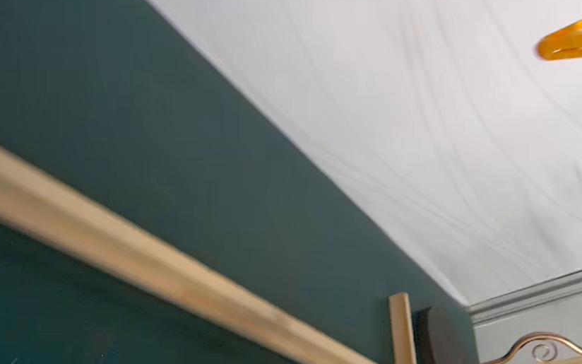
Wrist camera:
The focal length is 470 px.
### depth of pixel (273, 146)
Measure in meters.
0.548 m.

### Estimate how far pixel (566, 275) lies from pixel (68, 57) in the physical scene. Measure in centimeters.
84.1 cm.

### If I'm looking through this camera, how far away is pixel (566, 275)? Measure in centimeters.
81.8 cm.

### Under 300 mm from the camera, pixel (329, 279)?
No.

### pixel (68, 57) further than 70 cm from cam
No.

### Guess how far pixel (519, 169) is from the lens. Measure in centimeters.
63.5 cm.

